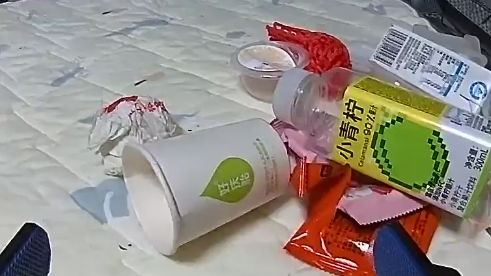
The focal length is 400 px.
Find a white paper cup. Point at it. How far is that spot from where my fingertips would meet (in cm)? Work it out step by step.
Where the fingertips would meet: at (206, 218), depth ~ 13.1 cm
White paper cup: at (189, 183), depth ~ 19.5 cm
Forward = object depth - fingertip depth = 19.5 - 13.1 = 6.4 cm
Right of the fingertips ~ -0.9 cm
Down from the fingertips ~ -0.1 cm
Straight-line distance = sqrt(forward**2 + right**2 + down**2) = sqrt(6.4**2 + (-0.9)**2 + (-0.1)**2) = 6.5 cm
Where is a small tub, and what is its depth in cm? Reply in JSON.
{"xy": [261, 62], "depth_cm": 34.0}
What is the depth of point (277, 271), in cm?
21.2
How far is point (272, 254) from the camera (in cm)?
22.2
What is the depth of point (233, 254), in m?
0.22
